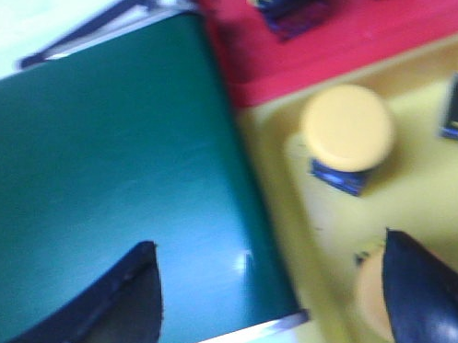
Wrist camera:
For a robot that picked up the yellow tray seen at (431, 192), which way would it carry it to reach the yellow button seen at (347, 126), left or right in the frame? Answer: left
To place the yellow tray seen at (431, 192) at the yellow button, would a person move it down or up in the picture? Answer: up
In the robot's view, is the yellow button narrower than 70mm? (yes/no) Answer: Yes.
